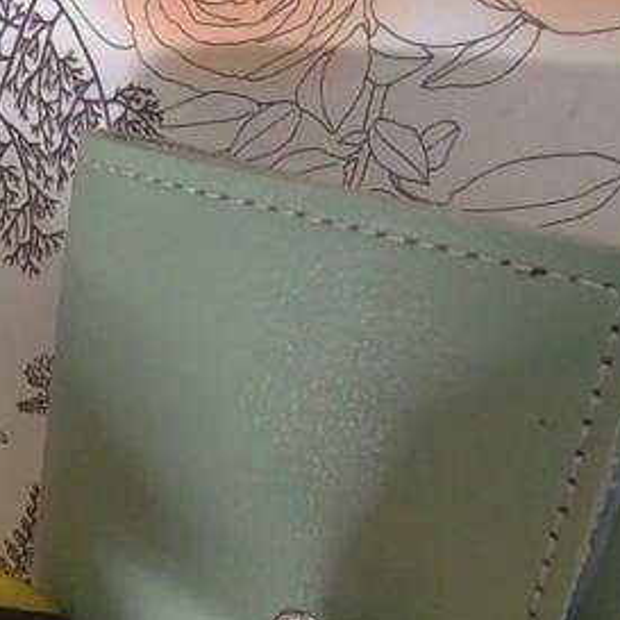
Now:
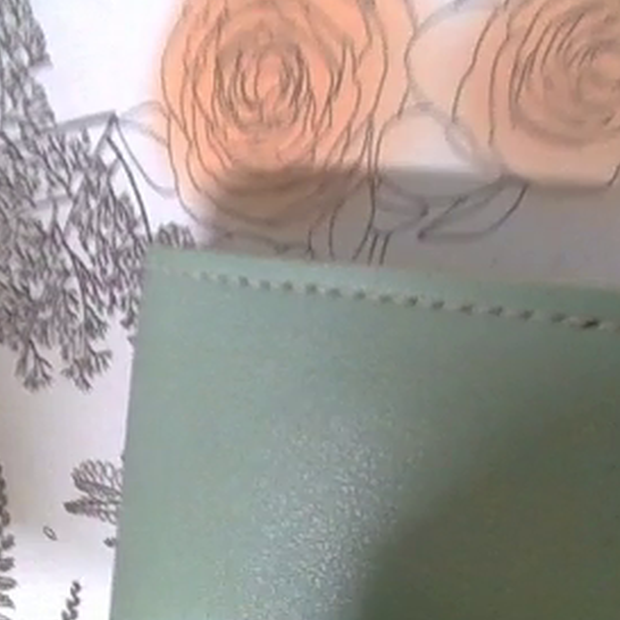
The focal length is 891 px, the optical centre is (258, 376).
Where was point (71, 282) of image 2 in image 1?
[9, 157]
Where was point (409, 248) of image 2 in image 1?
[412, 99]
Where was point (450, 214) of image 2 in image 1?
[457, 61]
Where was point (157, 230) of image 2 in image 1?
[114, 93]
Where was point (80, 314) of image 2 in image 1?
[23, 192]
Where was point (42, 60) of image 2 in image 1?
out of view
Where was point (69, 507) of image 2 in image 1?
[22, 407]
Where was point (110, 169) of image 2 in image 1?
[50, 24]
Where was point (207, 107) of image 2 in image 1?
out of view
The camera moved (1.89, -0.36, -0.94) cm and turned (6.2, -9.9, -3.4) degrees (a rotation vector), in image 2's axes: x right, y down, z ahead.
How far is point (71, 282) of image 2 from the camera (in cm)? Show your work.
Same point in image 1: (9, 157)
Lens distortion: small
With the camera's turn undone = (9, 157) rotated by (-6.2, 9.9, 3.4) degrees = (182, 253)
Shift in x = 182 - 71 = 111 px
Pixels from centre = 182 - 258 = -76 px
Depth = (focal length * move right - pixels from centre * move ahead) / shift = (891 * 1.89 - (-76) * (-0.94)) / 111 = (1683.99 - 71.44) / 111 = 1612.55 / 111 = 14.5 cm
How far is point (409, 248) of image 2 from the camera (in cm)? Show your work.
Same point in image 1: (412, 99)
Lens distortion: small
With the camera's turn undone = (412, 99) rotated by (-6.2, 9.9, 3.4) degrees = (585, 206)
Shift in x = 585 - 409 = 176 px
Pixels from centre = 585 - 258 = 327 px
Depth = (focal length * move right - pixels from centre * move ahead) / shift = (891 * 1.89 - 327 * (-0.94)) / 176 = (1683.99 - (-307.38)) / 176 = 1991.37 / 176 = 11.3 cm
